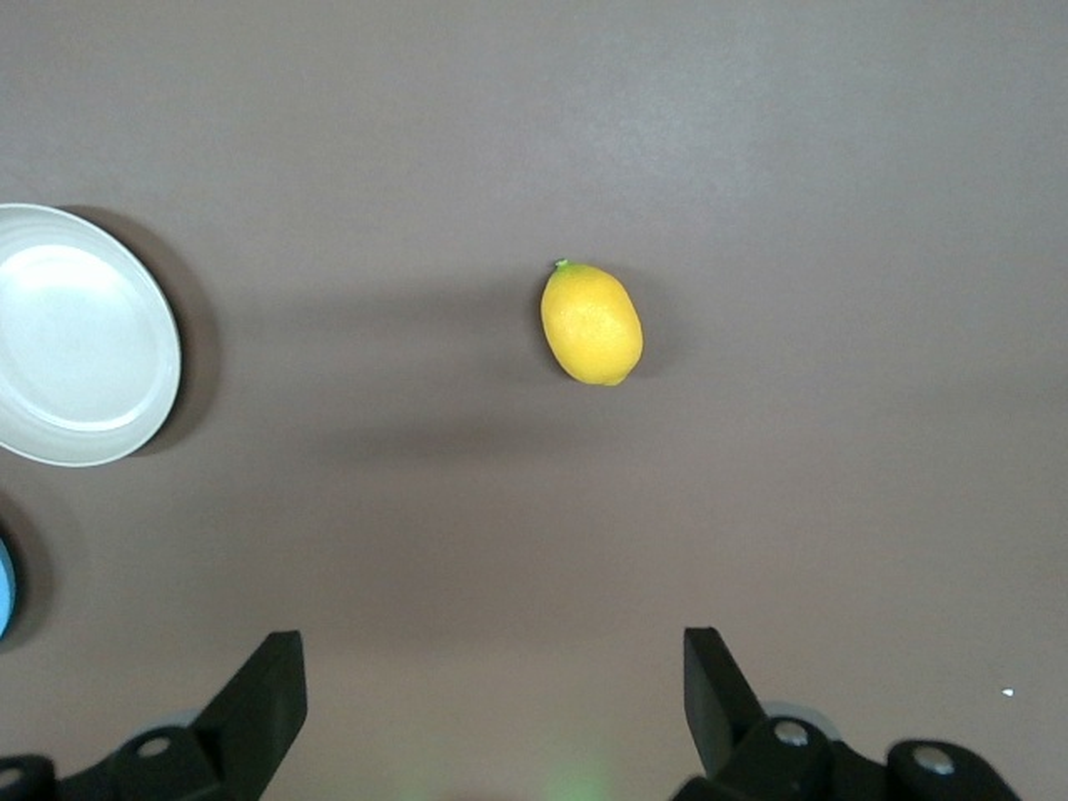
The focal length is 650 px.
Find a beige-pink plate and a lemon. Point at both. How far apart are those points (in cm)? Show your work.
Beige-pink plate: at (75, 334), depth: about 49.5 cm
Lemon: at (591, 324), depth: about 42.3 cm
Gap in the image plane: about 39.2 cm
Depth gap = 49.5 - 42.3 = 7.2 cm
Total distance = sqrt(gap in the image plane^2 + depth gap^2) = sqrt(39.2^2 + 7.2^2) = 39.9 cm
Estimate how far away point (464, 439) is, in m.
0.511
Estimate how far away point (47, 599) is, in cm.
57.4
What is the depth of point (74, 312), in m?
0.490
